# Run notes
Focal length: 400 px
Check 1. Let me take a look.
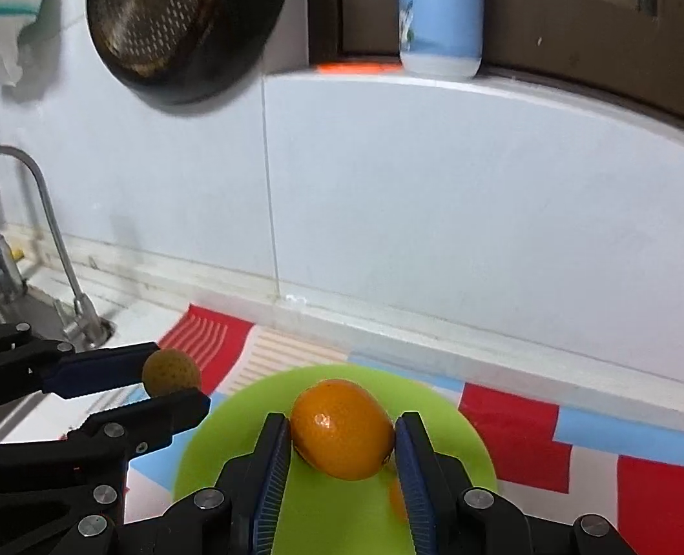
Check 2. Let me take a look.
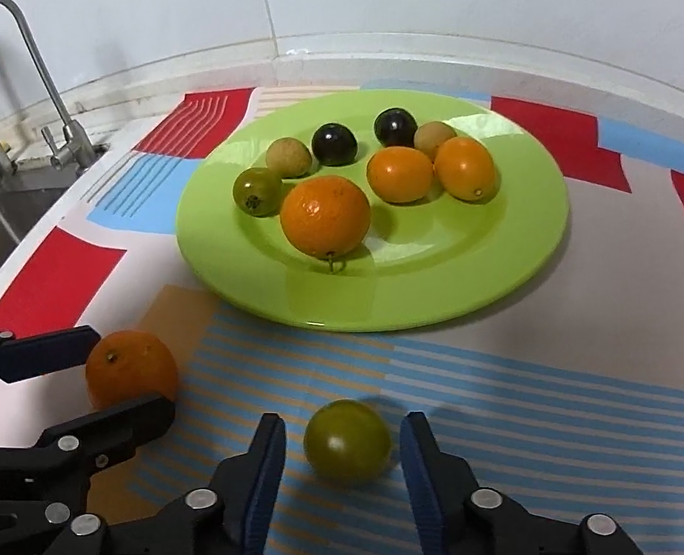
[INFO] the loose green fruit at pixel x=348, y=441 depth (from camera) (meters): 0.114
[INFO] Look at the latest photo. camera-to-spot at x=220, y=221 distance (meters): 0.209
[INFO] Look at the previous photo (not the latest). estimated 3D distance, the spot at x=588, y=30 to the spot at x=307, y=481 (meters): 0.399
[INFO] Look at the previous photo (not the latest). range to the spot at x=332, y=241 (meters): 0.327
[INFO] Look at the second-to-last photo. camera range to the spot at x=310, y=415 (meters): 0.115
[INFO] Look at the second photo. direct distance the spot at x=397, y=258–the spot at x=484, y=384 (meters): 0.071
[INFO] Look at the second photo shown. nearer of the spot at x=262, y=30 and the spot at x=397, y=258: spot at x=397, y=258
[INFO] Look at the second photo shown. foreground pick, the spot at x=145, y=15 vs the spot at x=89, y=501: spot at x=89, y=501
